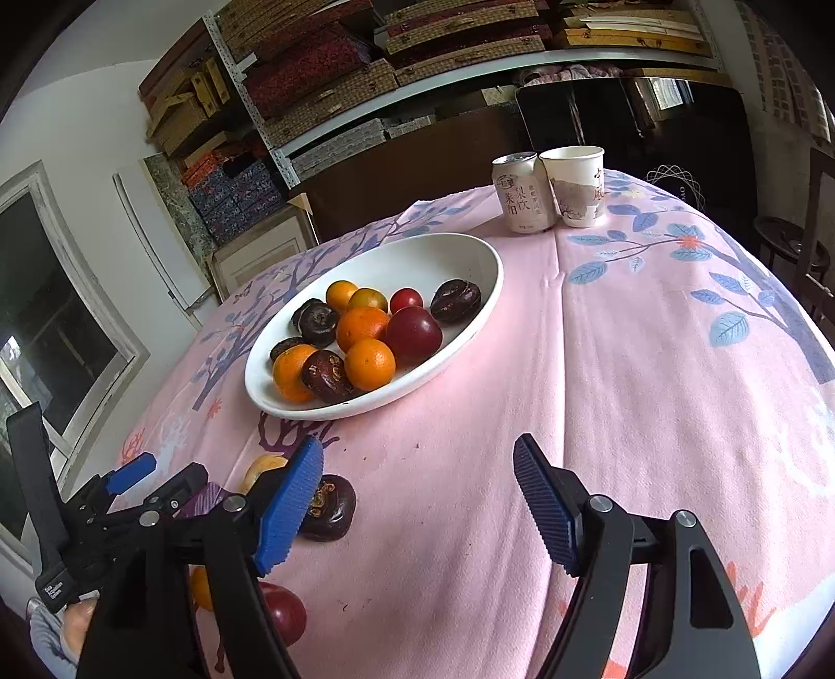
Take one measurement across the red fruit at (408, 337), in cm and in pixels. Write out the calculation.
Actual size: about 3.6 cm
Opposite edges: (391, 349), (434, 320)
Apparent size = sqrt((434 - 391)^2 + (349 - 320)^2) = 52 px
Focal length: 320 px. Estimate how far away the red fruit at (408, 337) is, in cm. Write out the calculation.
Depth = focal length * actual size / apparent size = 320 * 3.6 / 52 = 22.2 cm
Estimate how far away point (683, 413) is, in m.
0.125
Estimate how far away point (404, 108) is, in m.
1.012
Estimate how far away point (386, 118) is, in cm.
101.1
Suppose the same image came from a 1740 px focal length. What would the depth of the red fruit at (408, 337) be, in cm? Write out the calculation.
Depth = focal length * actual size / apparent size = 1740 * 3.6 / 52 = 120.5 cm
